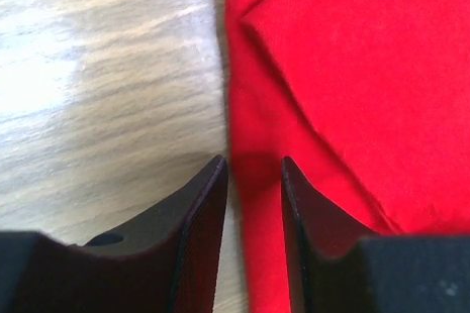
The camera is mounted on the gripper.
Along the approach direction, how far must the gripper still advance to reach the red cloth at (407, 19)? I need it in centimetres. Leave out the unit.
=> 4.2
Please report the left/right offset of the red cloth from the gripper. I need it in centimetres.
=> 5.9 to the right
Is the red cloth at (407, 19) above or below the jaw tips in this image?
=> above
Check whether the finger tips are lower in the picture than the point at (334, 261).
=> no
